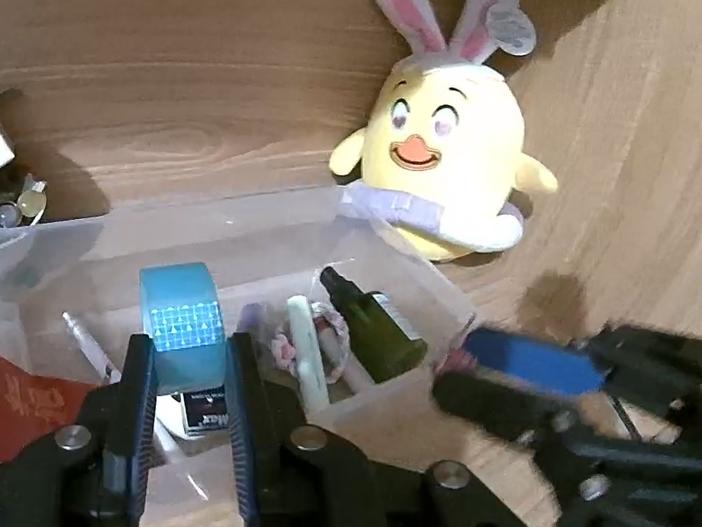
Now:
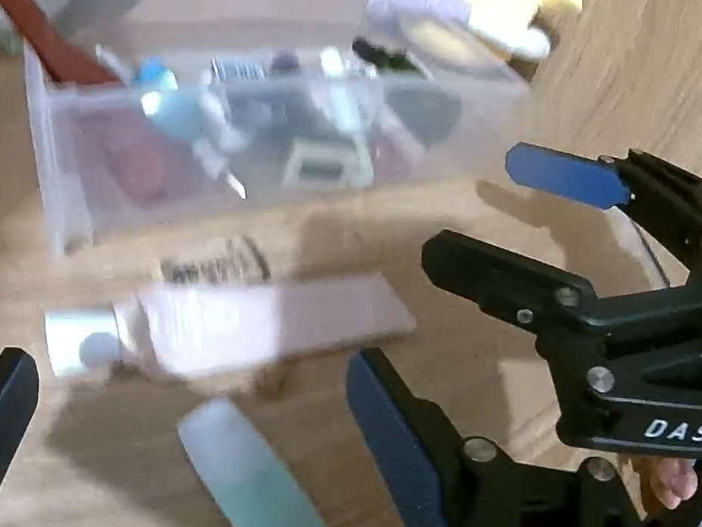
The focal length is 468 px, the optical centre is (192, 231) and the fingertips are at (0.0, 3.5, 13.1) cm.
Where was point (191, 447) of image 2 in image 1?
out of view
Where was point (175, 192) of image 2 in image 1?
[145, 511]
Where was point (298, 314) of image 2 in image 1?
out of view
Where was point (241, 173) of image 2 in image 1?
[204, 475]
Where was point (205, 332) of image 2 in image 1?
out of view
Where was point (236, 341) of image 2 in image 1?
out of view
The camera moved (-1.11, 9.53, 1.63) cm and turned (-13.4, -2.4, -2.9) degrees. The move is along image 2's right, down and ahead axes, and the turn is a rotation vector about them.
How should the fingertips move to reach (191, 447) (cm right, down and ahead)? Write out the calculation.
Match in image 1: out of view, so can't triangulate
Estimated depth ≈ 13.7 cm
Right of the camera ≈ 0.0 cm
Down from the camera ≈ 6.8 cm
Offset = (right, down, depth) - fingertips = (0.0, 6.8, 13.7) - (0.0, 3.5, 13.1) = (0.0, 3.3, 0.6) cm
Between the fingers? no
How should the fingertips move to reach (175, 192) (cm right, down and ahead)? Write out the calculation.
Match in image 1: (145, 511)
Lens distortion: too large to triangulate
Estimated depth ≈ 18.9 cm
Right of the camera = (x - centre x) × depth / focal length = (175 - 192) × 18.9 / 468 = -0.7 cm
Down from the camera = (y - centre y) × depth / focal length = (192 - 231) × 18.9 / 468 = -1.6 cm
Offset = (right, down, depth) - fingertips = (-0.7, -1.6, 18.9) - (0.0, 3.5, 13.1) = (-0.7, -5.1, 5.8) cm
Between the fingers? no
